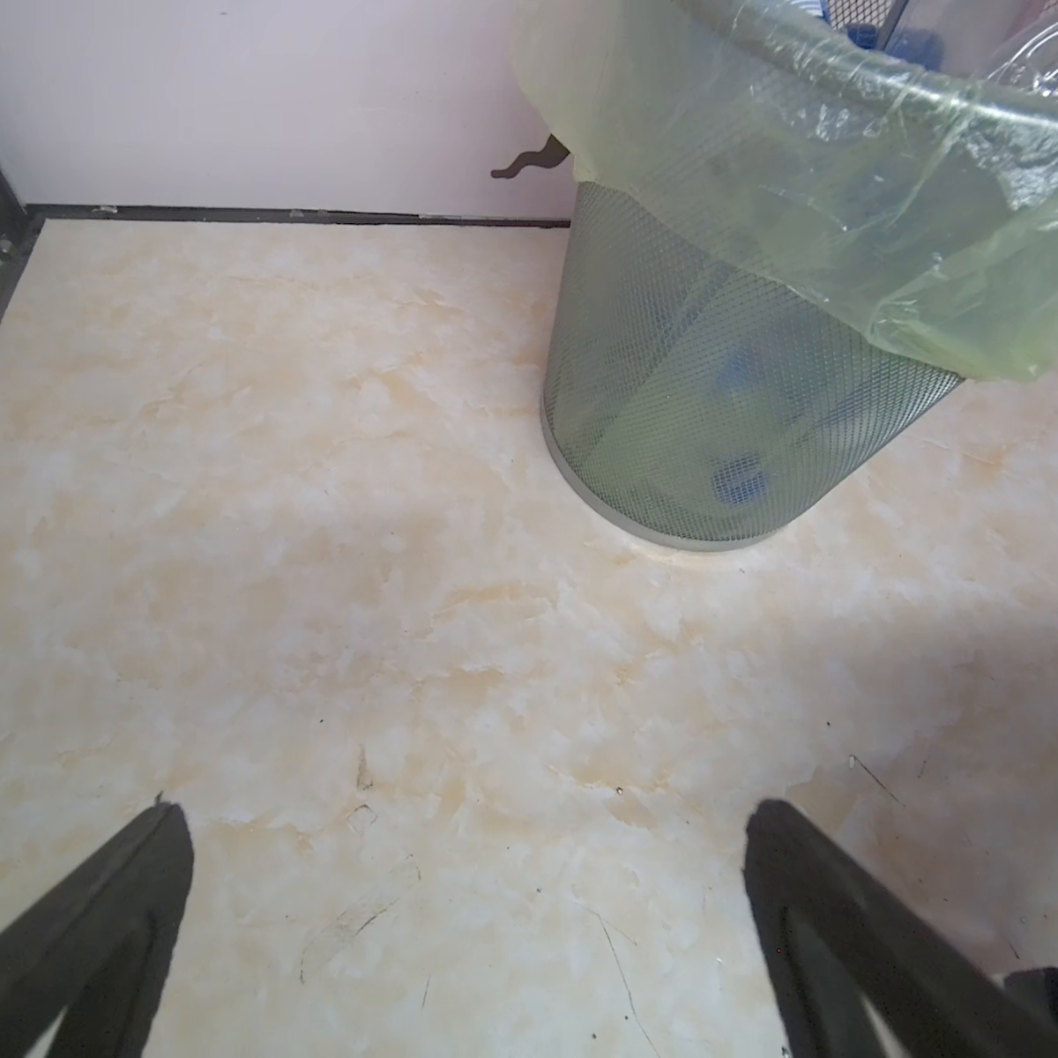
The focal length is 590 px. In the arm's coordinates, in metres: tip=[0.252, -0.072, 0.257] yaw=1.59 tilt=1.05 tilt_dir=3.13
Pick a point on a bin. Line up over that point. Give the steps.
Bin: pixel (705, 413)
Where the gripper would land: (433, 897)
Offset right in the picture ≈ 0.136 m
Offset up in the picture ≈ 0.193 m
Picture right, in the arm's axes = (cos(yaw), sin(yaw)) = (cos(1.59), sin(1.59)) = (-0.019, 1.000)
Picture up, in the arm's axes = (-sin(yaw), cos(yaw)) = (-1.000, -0.019)
Move = offset right × picture right + offset up × picture up = 0.136 × (-0.019, 1.000) + 0.193 × (-1.000, -0.019) = (-0.196, 0.132) m
Target = tip + move = (0.252, -0.072) + (-0.196, 0.132) = (0.056, 0.060) m
Distance to move = √((-0.196)² + 0.132²) = 0.236 m
Already lined up (within 0.02 m)? 0.236 ≥ 0.02, so no
